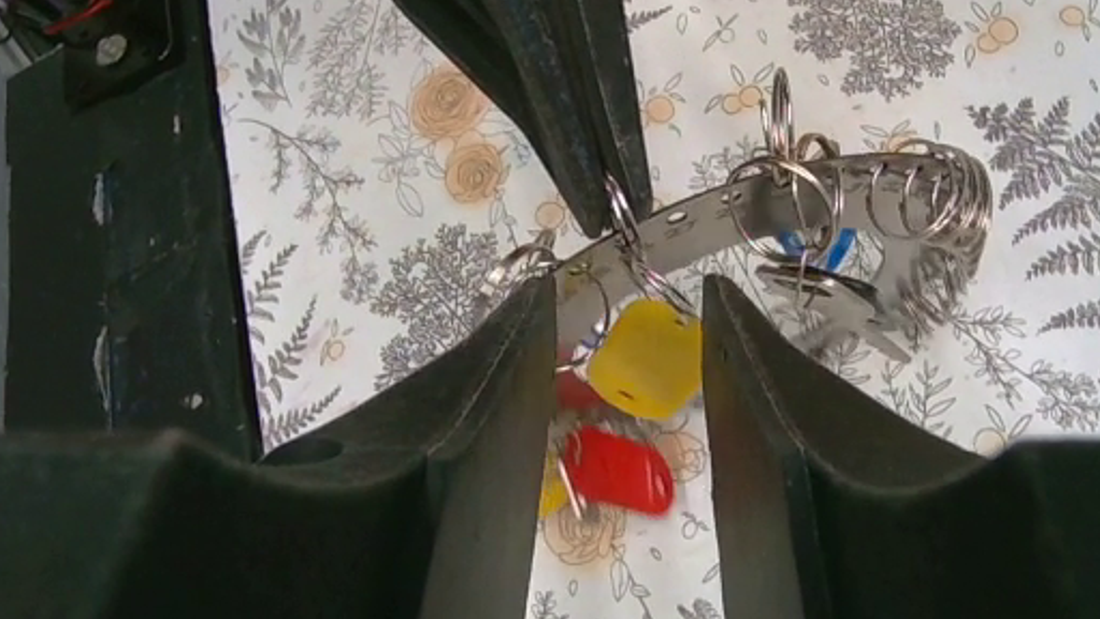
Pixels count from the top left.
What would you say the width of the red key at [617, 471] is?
Looks like 2 centimeters.
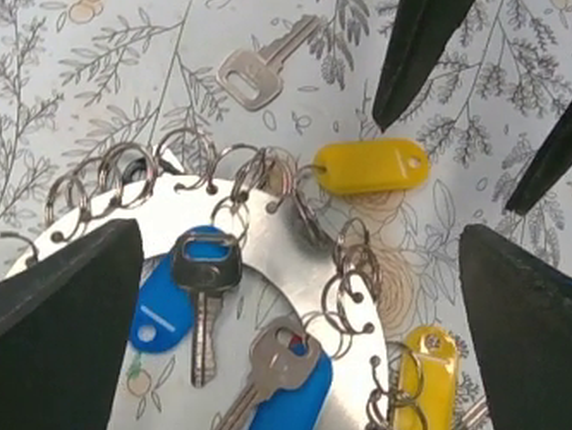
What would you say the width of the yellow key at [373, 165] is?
Looks like 2 centimeters.
